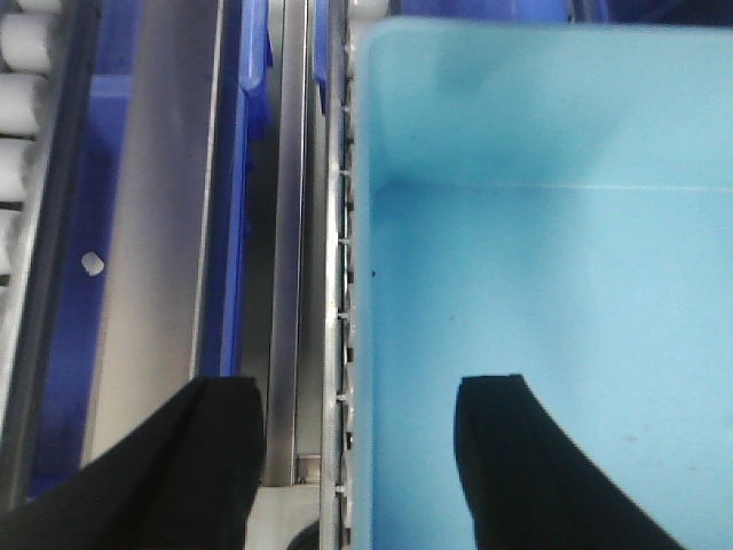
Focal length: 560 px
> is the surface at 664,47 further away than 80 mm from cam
Yes
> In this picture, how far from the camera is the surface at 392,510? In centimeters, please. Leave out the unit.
22.7
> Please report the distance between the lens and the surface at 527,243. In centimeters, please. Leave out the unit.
25.0
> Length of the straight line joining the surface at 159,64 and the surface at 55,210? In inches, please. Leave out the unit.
3.1
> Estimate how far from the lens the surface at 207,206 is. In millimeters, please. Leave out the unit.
233
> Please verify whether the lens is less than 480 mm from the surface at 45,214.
Yes
